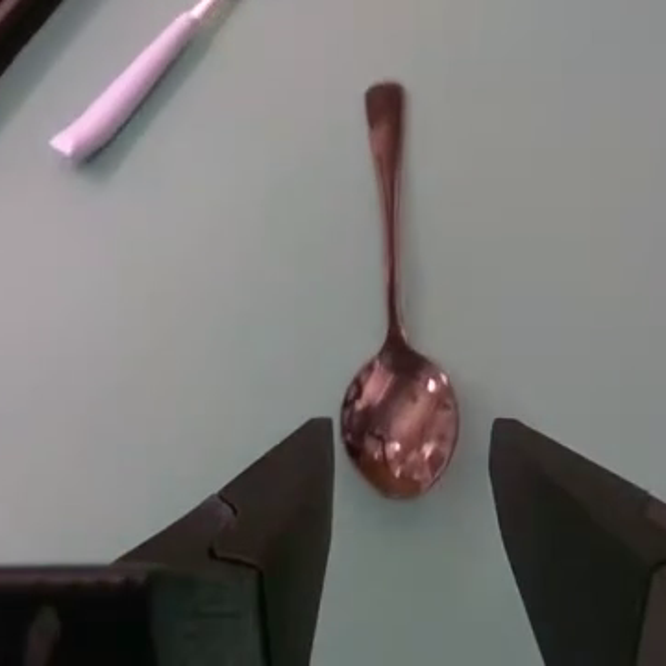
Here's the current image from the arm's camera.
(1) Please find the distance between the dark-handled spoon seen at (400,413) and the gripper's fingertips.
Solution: About 0.072m
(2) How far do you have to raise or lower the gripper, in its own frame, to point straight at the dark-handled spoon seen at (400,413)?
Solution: 0.028m down
